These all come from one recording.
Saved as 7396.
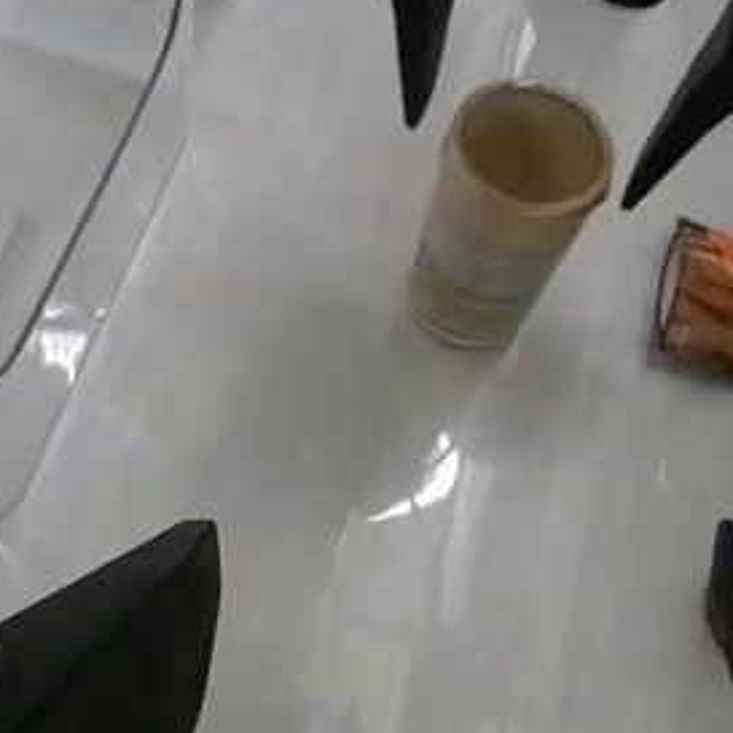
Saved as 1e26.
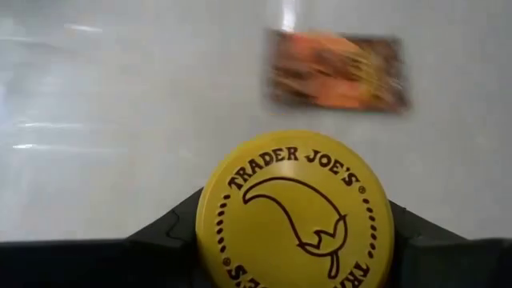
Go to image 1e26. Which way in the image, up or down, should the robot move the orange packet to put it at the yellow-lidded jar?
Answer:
down
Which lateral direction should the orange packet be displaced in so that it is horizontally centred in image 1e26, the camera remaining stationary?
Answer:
left
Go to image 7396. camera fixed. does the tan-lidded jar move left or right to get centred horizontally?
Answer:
left
